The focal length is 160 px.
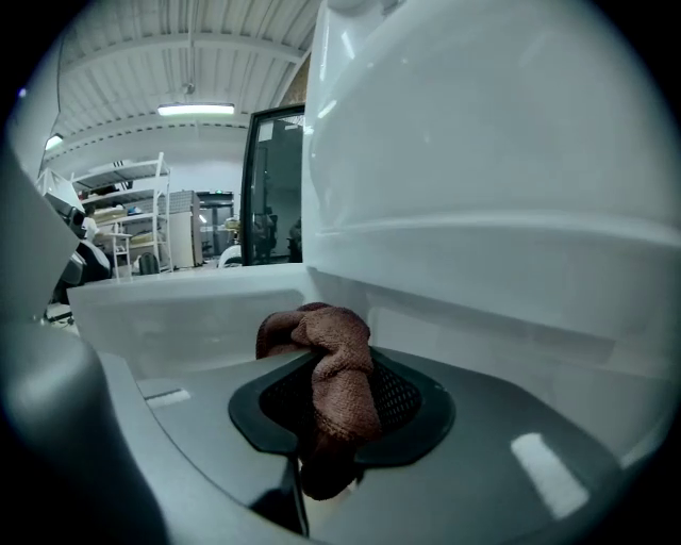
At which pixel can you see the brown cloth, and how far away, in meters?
(334, 373), 0.070 meters

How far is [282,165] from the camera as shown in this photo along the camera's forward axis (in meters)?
0.58

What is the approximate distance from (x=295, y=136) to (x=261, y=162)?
0.18 metres

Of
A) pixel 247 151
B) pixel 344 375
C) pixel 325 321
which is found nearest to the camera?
pixel 344 375

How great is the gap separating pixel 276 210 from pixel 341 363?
0.67 metres

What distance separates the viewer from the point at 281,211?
615 mm

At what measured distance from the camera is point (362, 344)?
8.2 centimetres

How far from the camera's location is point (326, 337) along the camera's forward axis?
0.285ft

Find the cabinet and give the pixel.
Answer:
[459, 331]

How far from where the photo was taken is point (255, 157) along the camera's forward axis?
0.58 meters

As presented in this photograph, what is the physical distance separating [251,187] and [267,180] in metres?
0.08

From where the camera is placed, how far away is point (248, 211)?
1.985ft

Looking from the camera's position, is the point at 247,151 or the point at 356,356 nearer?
the point at 356,356

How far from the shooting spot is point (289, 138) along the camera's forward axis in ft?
1.85

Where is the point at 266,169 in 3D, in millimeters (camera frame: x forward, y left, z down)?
(587, 326, -419)

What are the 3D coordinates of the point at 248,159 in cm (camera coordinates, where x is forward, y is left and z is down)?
(56.5, 41.3, -47.6)

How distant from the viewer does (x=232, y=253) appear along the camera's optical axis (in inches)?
38.53

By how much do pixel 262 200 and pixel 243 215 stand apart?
10.4 cm
